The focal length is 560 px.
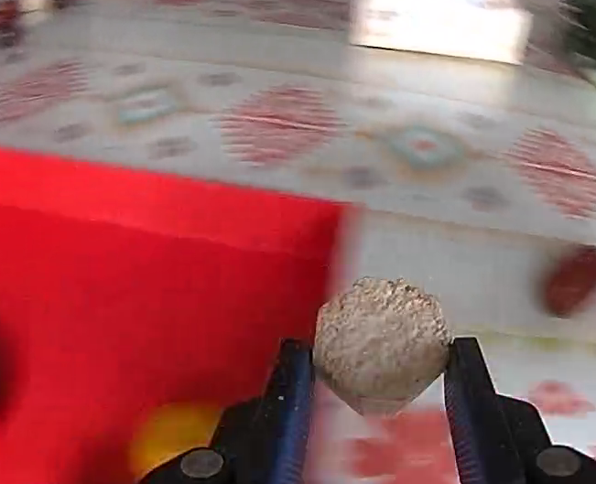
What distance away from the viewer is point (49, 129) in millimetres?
333

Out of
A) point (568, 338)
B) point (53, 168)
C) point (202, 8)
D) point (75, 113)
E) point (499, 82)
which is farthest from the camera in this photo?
point (202, 8)

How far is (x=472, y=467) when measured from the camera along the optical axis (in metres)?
0.086

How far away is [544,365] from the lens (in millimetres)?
222

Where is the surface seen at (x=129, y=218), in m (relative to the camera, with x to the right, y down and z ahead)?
(-0.082, -0.011, 0.264)

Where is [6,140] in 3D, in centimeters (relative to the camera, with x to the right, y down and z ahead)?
(-18.8, -6.1, 32.2)

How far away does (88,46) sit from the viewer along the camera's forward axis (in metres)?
0.426

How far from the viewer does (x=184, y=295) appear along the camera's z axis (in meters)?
0.240

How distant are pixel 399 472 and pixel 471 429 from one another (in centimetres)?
11.0

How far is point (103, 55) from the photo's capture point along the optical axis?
41.2cm

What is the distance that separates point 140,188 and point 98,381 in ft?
0.297

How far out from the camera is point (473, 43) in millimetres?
430

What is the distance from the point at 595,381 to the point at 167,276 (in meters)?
0.194

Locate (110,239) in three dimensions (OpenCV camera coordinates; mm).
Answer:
(-90, 0, 261)

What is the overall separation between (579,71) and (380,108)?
22.6 cm

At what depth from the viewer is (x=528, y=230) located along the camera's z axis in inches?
11.32

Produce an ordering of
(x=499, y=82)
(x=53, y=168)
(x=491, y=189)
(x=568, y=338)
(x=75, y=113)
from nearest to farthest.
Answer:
(x=568, y=338)
(x=53, y=168)
(x=491, y=189)
(x=75, y=113)
(x=499, y=82)

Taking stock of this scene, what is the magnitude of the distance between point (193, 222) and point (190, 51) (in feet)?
0.711

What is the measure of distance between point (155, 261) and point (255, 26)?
0.292 metres

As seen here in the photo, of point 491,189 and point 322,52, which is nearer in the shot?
point 491,189

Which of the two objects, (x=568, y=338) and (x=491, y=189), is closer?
(x=568, y=338)

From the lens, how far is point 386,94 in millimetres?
386

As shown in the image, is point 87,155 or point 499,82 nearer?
point 87,155
